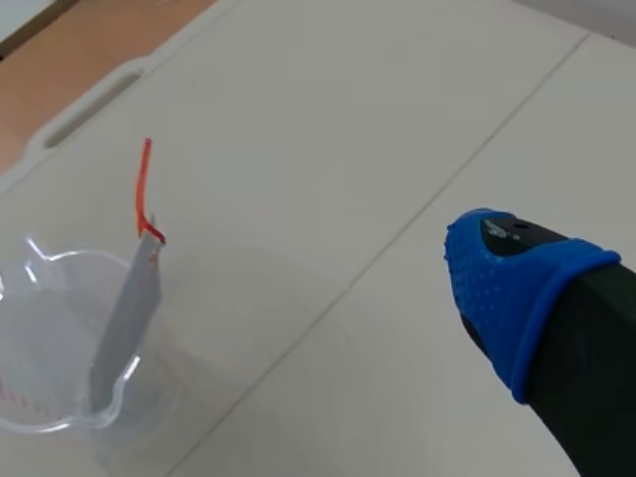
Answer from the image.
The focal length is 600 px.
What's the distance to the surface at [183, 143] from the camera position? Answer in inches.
17.1
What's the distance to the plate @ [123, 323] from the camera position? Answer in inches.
10.1
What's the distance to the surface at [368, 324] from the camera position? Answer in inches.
13.6
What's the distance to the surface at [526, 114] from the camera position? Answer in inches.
15.8
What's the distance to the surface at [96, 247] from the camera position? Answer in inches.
15.7
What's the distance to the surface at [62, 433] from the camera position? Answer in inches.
13.2
